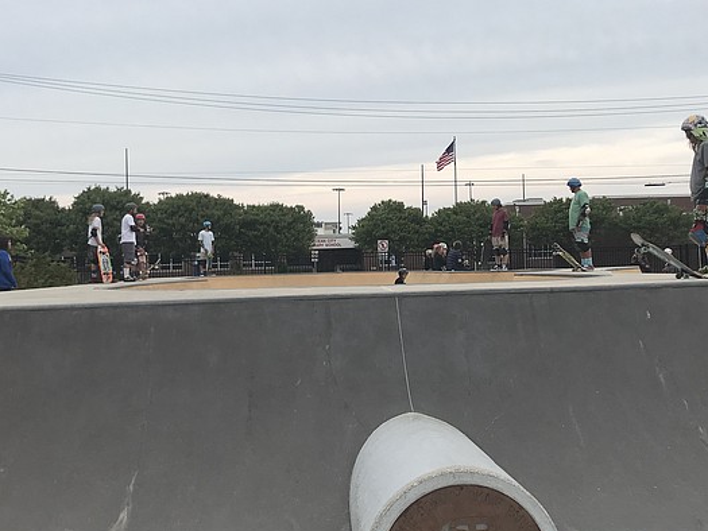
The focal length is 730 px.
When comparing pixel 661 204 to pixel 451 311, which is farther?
pixel 661 204

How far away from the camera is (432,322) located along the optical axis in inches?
216

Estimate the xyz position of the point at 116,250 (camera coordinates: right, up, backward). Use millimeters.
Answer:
(-17697, 1160, -53809)

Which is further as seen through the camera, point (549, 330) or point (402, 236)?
point (402, 236)

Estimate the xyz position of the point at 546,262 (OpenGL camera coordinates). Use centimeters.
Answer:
(960, 18, -3628)

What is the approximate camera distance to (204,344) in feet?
17.4

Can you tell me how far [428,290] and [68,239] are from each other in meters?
51.5

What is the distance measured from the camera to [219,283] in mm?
17307

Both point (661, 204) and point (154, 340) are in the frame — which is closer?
point (154, 340)

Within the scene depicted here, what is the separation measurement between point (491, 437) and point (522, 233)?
47.7 meters

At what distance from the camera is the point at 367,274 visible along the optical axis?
20.3 metres

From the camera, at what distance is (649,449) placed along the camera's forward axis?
191 inches

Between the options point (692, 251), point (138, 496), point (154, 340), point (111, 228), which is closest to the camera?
point (138, 496)

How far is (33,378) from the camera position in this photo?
5.12m

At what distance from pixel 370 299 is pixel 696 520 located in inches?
101

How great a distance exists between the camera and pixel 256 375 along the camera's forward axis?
5.15 meters

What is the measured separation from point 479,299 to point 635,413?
53.7 inches

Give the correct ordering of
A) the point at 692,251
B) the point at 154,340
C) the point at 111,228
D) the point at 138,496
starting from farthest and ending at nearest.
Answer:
the point at 111,228 > the point at 692,251 > the point at 154,340 > the point at 138,496

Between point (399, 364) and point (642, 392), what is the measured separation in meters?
1.75

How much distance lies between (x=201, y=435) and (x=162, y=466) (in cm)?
33

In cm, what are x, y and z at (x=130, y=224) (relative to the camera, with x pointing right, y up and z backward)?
(-402, 74, -1296)

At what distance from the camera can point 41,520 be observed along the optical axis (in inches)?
166

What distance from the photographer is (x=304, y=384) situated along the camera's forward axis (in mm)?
5122
